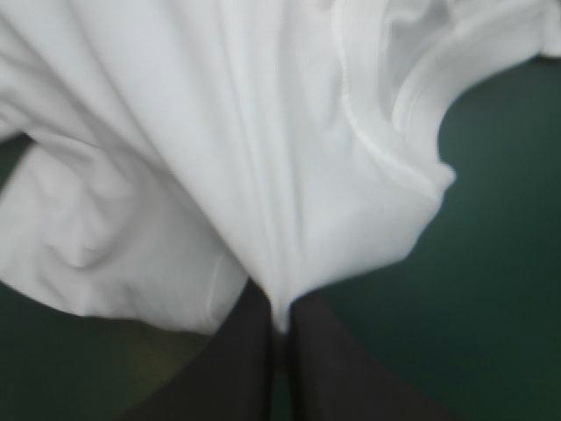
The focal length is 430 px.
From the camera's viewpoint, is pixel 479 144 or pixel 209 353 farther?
pixel 479 144

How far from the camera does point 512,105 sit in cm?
22.6

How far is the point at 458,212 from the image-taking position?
0.23 metres

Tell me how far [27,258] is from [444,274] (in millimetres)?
215

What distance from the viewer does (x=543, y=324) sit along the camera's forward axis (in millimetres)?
226

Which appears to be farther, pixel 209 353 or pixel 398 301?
pixel 398 301

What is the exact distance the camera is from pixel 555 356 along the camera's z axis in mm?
225

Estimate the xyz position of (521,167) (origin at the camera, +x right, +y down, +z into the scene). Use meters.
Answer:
(0.126, -0.011, 0.226)

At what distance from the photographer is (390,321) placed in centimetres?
22.7

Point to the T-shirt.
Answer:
(220, 139)

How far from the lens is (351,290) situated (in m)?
0.23

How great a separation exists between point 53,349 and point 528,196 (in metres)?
0.26

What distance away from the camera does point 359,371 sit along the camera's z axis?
71 mm

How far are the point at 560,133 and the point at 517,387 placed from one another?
13.2cm

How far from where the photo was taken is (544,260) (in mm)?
226

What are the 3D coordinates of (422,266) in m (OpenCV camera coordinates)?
(0.075, 0.040, 0.227)

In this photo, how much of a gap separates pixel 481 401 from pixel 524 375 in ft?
0.08
